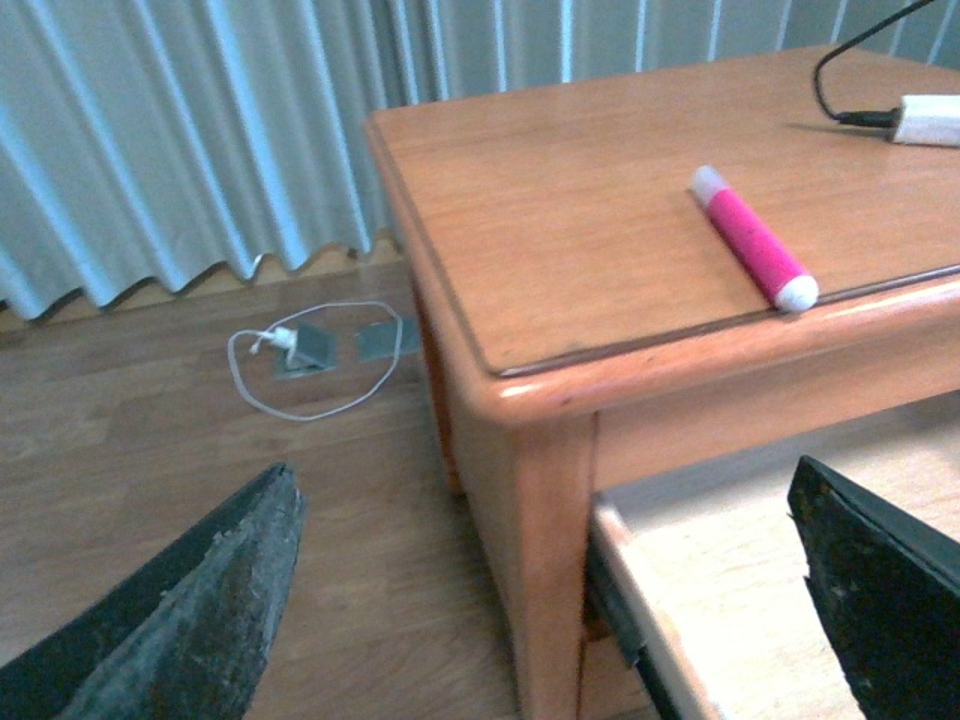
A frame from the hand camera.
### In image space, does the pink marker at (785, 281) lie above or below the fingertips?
In the picture, the pink marker at (785, 281) is above the fingertips.

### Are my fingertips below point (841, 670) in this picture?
No.

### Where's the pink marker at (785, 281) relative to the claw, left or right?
Right, I think.

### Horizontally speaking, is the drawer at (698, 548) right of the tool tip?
Yes

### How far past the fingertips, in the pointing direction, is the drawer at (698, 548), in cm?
Approx. 19.7cm.

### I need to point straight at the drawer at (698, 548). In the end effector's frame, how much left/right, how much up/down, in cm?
Move 13.2cm right and 22.7cm down.

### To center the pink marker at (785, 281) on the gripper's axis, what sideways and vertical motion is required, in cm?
Shift 11.5cm right and 2.4cm down.

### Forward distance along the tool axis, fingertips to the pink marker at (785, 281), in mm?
149mm ahead.

